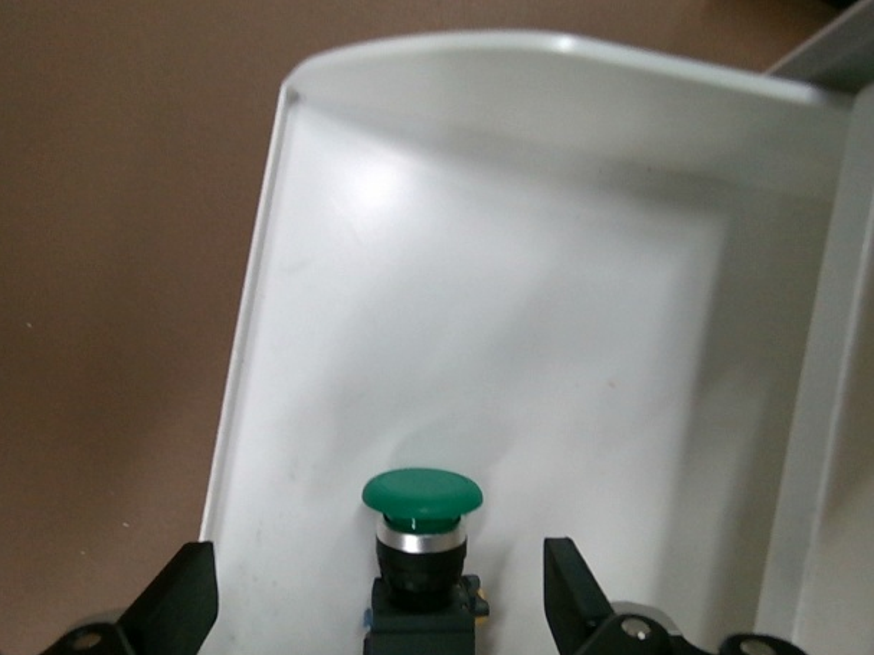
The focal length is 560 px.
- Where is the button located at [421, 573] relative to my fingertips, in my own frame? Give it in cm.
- 1.2 cm right, 0.8 cm down and 0.2 cm forward.
